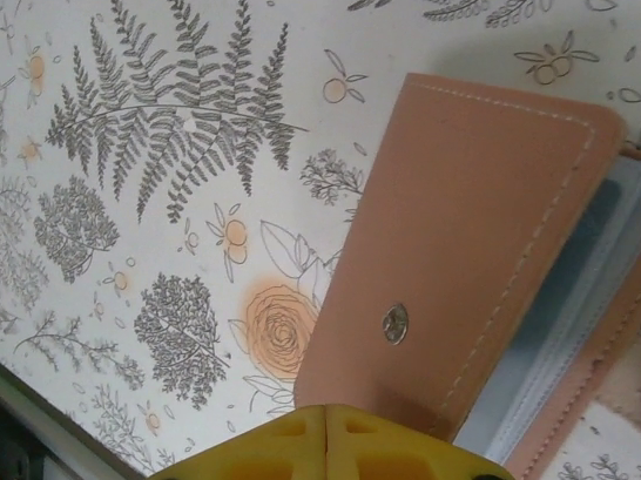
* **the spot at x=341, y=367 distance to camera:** 13.0cm
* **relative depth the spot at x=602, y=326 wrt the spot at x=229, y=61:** -5.8cm
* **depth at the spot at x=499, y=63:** 12.6cm
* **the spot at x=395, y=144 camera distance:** 12.5cm
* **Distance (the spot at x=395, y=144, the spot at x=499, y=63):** 3.6cm
